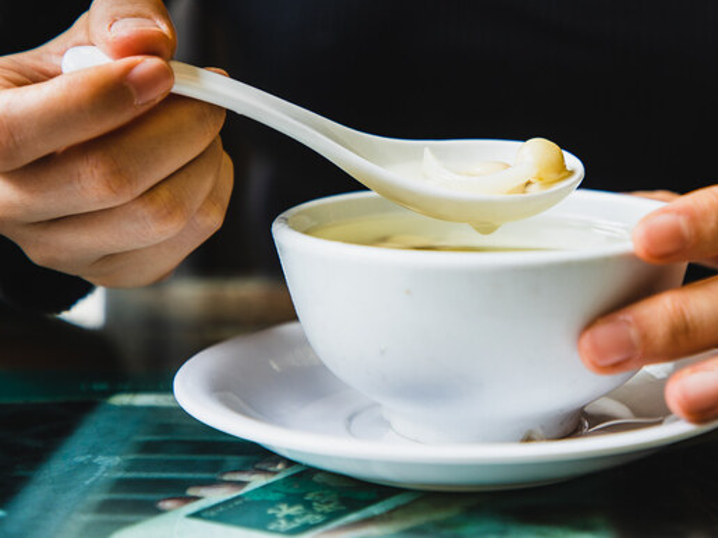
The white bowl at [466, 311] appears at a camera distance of 337 mm.
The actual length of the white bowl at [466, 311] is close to 97 mm.
